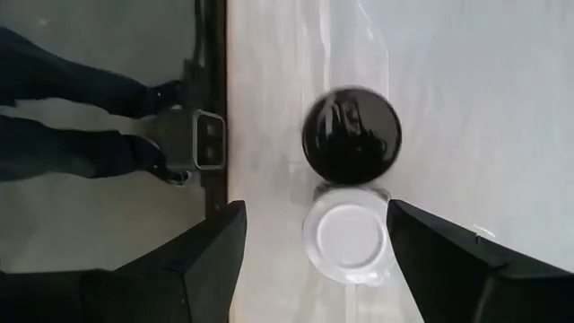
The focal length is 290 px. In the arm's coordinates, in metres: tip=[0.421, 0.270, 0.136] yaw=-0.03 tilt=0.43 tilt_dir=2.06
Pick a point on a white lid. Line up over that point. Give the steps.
White lid: pixel (345, 236)
Spot straight below the gripper: (328, 203)
Gap right in the picture ≈ 0.007 m
Gap up in the picture ≈ -0.015 m
Picture right, in the arm's axes = (cos(yaw), sin(yaw)) = (cos(-0.03), sin(-0.03)) = (1.000, -0.030)
Picture up, in the arm's axes = (-sin(yaw), cos(yaw)) = (0.030, 1.000)
Move = gap right × picture right + gap up × picture up = 0.007 × (1.000, -0.030) + (-0.015) × (0.030, 1.000) = (0.007, -0.015) m
New position = tip + move = (0.421, 0.270) + (0.007, -0.015) = (0.428, 0.255) m
Length of the move = √(0.007² + (-0.015)²) = 0.017 m
Lined up before moving (within 0.02 m)? 0.017 < 0.02, so yes
